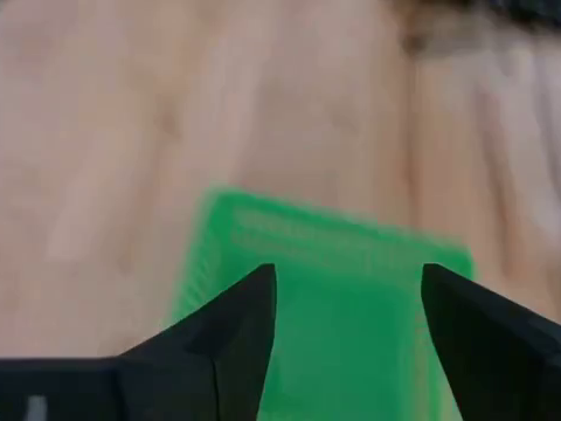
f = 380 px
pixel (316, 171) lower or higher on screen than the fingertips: higher
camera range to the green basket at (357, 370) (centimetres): 22.6
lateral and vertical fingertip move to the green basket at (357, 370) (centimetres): right: 1.2, down: 11.1
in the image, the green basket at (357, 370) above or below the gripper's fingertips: below
